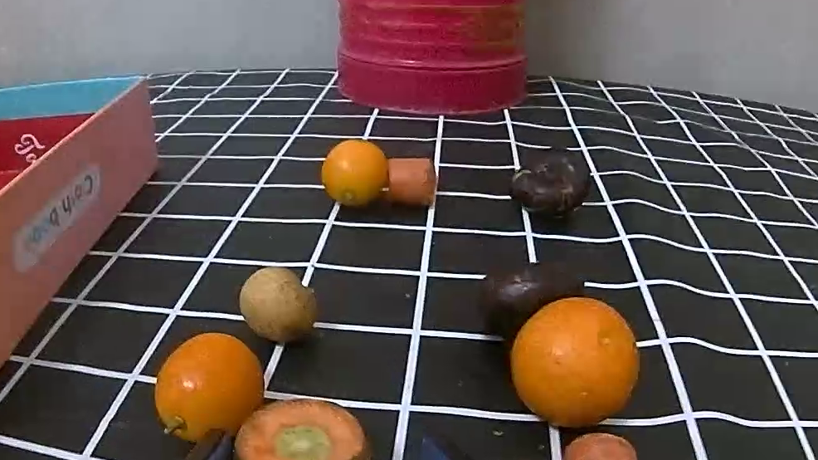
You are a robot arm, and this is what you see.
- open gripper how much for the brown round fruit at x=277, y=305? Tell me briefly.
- 1.1 inches or so.
